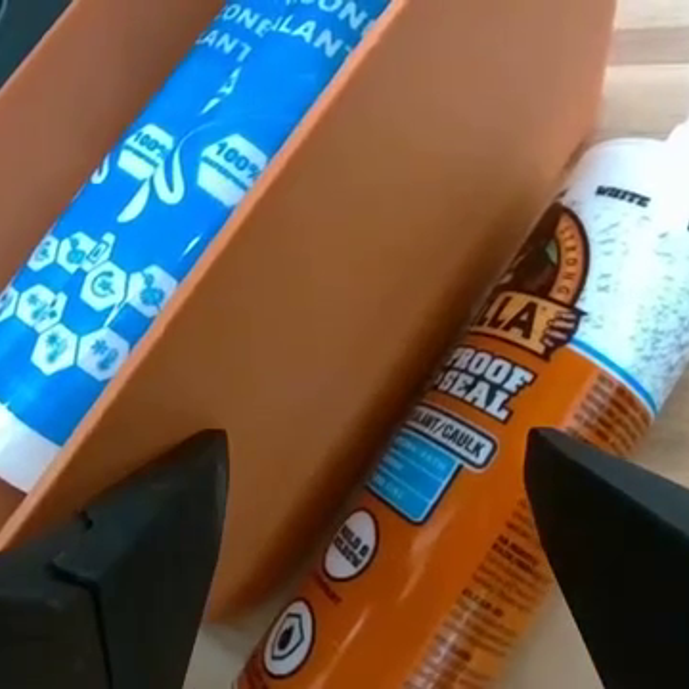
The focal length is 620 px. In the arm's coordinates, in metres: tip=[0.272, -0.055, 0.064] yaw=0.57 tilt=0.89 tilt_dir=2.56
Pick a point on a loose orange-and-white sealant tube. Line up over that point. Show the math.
Loose orange-and-white sealant tube: pixel (529, 385)
Going straight down, the gripper lands at: (444, 491)
Gap right in the picture ≈ 0.021 m
Gap up in the picture ≈ 0.022 m
Picture right, in the arm's axes = (cos(yaw), sin(yaw)) = (cos(0.57), sin(0.57)) = (0.842, 0.540)
Picture up, in the arm's axes = (-sin(yaw), cos(yaw)) = (-0.540, 0.842)
Move = gap right × picture right + gap up × picture up = 0.021 × (0.842, 0.540) + 0.022 × (-0.540, 0.842) = (0.006, 0.030) m
Target = tip + move = (0.272, -0.055) + (0.006, 0.030) = (0.278, -0.025) m
Distance to move = √(0.006² + 0.030²) = 0.031 m
Lined up already (within 0.02 m)? 0.031 ≥ 0.02, so no
